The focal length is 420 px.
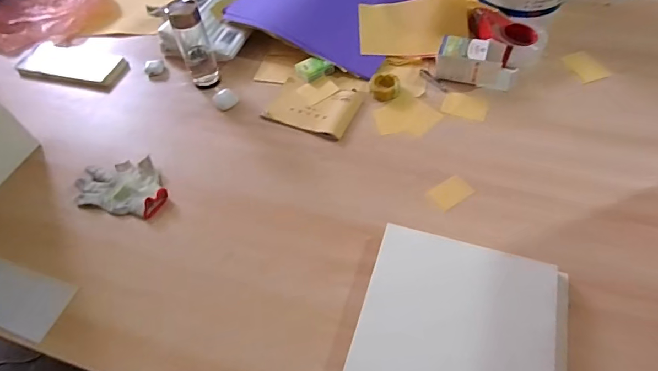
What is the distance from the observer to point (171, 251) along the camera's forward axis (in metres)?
0.726

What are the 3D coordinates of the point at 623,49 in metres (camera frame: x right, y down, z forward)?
(0.796, -0.368, 1.127)

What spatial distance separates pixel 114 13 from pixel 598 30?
4.449 ft

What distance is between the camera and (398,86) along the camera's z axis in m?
0.932

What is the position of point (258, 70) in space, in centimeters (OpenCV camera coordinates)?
(-17.2, -27.8, 101.1)

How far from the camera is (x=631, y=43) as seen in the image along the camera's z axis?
1115 millimetres

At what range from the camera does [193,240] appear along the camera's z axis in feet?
2.440

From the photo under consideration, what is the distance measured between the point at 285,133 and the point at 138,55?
498 millimetres

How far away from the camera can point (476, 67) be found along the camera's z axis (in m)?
0.899

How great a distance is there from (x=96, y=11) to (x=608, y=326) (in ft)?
4.647

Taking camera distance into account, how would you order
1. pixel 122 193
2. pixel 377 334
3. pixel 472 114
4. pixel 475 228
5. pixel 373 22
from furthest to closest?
1. pixel 373 22
2. pixel 472 114
3. pixel 122 193
4. pixel 475 228
5. pixel 377 334

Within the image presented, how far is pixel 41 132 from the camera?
2.981 feet

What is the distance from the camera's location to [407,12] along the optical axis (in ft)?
3.416

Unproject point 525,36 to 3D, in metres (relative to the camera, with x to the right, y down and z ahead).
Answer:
(0.455, -0.346, 0.965)

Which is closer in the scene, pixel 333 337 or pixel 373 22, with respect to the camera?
pixel 333 337

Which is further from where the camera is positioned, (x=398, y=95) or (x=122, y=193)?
(x=398, y=95)

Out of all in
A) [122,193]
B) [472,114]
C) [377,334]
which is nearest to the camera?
[377,334]

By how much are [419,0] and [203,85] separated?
570mm

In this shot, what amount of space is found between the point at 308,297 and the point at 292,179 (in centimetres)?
23.8

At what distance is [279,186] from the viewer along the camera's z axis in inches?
31.69

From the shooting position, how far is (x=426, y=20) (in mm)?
1043

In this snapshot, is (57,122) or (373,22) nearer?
(57,122)

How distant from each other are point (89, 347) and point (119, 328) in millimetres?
48
